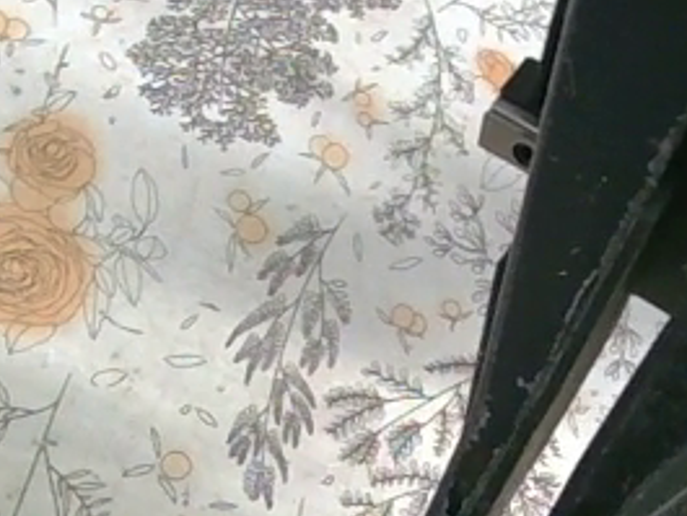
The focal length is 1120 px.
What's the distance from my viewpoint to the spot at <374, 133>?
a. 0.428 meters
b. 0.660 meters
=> a.
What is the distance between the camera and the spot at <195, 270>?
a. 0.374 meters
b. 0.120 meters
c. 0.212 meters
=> a.
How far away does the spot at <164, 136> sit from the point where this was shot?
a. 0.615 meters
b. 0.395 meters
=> b.
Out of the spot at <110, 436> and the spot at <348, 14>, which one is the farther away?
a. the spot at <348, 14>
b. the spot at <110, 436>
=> a.
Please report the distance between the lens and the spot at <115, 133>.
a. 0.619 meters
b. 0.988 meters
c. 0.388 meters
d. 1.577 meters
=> c.
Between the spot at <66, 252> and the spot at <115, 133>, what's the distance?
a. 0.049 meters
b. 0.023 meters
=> a.
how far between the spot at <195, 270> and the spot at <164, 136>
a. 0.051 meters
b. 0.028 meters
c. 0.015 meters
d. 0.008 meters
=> a.
